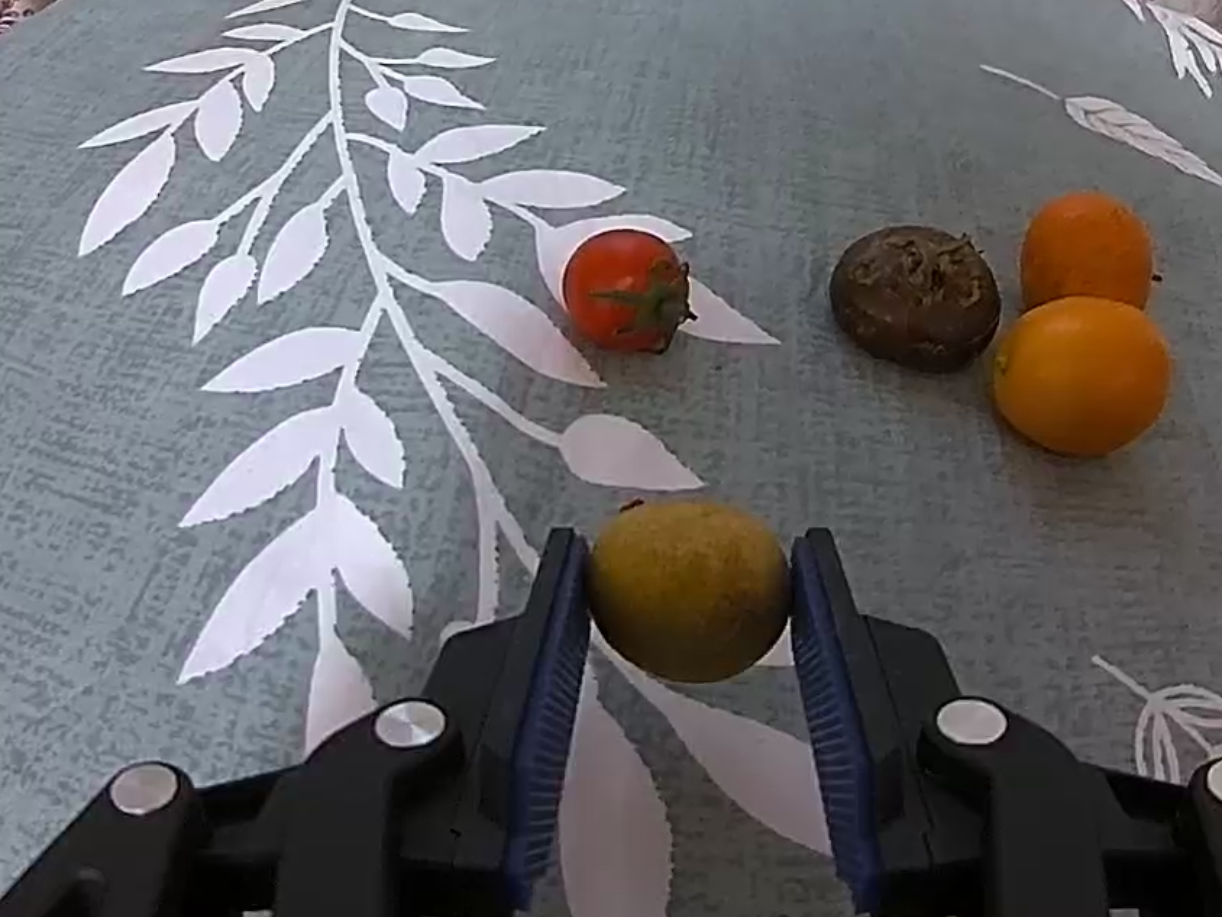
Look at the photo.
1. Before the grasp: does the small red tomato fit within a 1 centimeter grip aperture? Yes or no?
No.
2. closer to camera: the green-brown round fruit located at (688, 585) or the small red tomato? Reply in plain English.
Should be the green-brown round fruit.
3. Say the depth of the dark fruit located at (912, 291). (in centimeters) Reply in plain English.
Somewhere near 20.1 centimeters.
